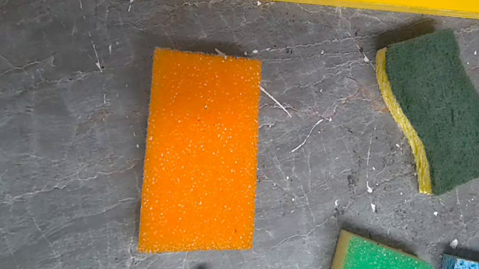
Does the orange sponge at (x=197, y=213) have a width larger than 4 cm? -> yes
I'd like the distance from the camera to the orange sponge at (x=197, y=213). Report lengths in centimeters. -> 22.7 cm
